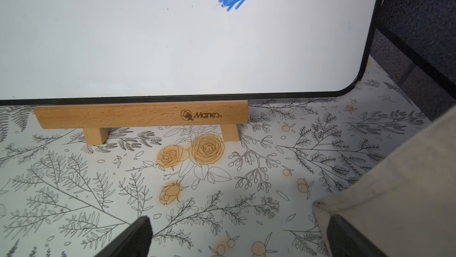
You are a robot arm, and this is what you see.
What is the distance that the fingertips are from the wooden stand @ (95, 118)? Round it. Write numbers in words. sixteen centimetres
